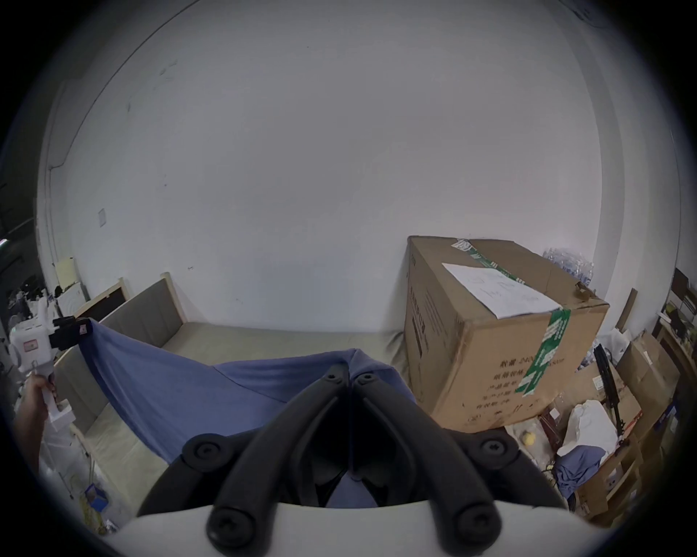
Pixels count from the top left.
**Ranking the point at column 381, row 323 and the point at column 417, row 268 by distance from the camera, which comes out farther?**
point at column 381, row 323

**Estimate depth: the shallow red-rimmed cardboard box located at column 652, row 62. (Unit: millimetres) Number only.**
No shallow red-rimmed cardboard box visible.

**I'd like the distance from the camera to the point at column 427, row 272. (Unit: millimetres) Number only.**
582

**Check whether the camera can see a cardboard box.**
Yes.

